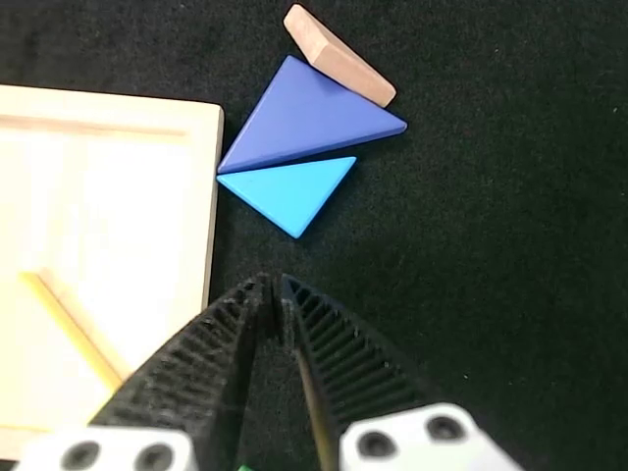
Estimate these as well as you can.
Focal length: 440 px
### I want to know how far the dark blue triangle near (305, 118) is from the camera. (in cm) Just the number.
15.7

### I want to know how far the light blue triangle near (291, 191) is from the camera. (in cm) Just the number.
15.5

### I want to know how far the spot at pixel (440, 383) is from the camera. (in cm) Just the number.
15.7

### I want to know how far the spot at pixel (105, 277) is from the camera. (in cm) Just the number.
15.5

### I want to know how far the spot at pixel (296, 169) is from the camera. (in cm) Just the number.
15.5

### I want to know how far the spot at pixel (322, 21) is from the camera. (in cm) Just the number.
16.9

